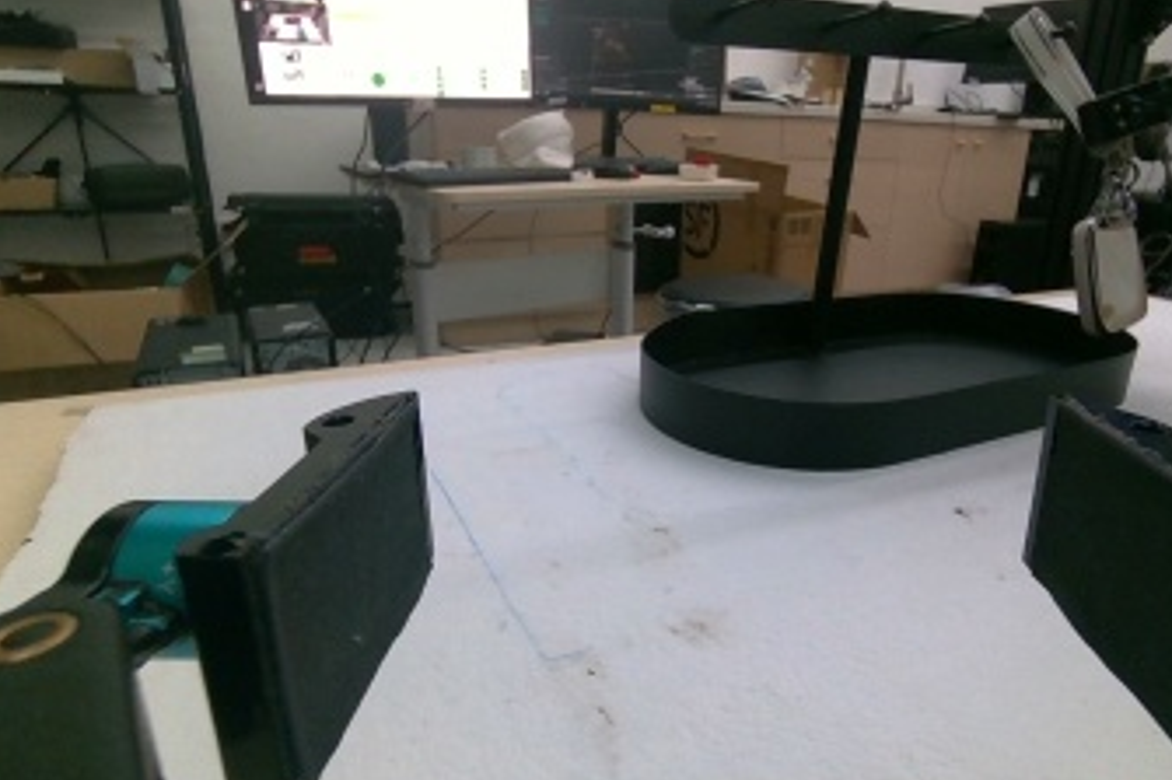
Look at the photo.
need width of the pale key fob
Measure in mm.
The estimated width of the pale key fob is 37 millimeters.
Depth estimate for the pale key fob, please. Measure in mm.
The camera sees the pale key fob at a depth of 427 millimeters.
What's the span of the pale key fob along its longest direction, in mm?
The longest side of the pale key fob is approximately 65 millimeters.
